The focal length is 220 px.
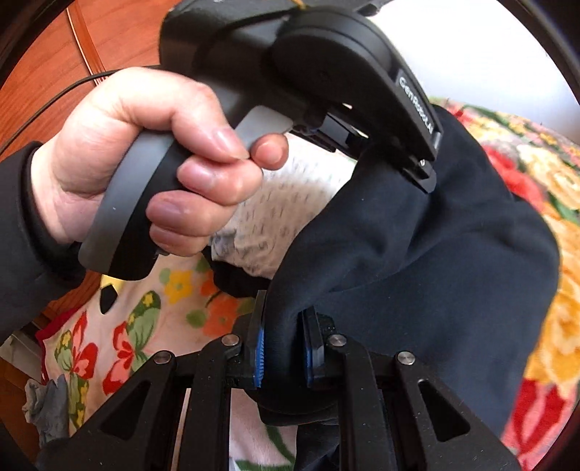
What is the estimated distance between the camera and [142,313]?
1.151 feet

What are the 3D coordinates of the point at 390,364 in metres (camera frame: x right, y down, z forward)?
(0.041, 0.046, 0.070)

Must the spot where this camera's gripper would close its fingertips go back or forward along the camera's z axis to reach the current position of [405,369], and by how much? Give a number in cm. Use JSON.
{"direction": "back", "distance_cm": 6.7}

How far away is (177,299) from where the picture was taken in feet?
1.149

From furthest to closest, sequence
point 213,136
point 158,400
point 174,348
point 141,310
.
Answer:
point 141,310 > point 174,348 > point 213,136 > point 158,400

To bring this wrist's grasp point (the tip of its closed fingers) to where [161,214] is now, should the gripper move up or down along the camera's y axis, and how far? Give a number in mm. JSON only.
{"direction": "up", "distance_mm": 49}

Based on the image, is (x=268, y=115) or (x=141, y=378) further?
(x=268, y=115)

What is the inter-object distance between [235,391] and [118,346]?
290 mm

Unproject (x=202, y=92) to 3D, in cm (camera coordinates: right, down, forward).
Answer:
(-3.1, -5.7, 6.6)

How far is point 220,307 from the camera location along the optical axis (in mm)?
318

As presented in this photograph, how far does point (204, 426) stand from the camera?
0.041 meters

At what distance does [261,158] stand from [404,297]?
0.115 metres

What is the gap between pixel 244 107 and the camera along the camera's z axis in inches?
3.32

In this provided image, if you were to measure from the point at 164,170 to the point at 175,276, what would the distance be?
0.354m

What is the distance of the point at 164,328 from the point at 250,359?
0.326m

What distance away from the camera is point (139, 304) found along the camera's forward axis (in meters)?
0.366

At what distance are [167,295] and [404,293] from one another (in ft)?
1.245

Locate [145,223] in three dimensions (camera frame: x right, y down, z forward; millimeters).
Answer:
(-65, -10, 89)

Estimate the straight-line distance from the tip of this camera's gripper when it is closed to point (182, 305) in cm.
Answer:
27.9

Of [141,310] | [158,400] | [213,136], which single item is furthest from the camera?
[141,310]

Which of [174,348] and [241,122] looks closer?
[241,122]

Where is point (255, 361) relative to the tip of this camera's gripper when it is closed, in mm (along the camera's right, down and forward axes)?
(-12, 6, -57)

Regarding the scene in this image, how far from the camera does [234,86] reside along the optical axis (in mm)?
79

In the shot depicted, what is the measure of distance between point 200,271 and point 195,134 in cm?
34.0

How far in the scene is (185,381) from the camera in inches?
2.61

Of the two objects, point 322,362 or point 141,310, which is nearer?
point 322,362

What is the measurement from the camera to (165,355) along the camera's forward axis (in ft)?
0.230
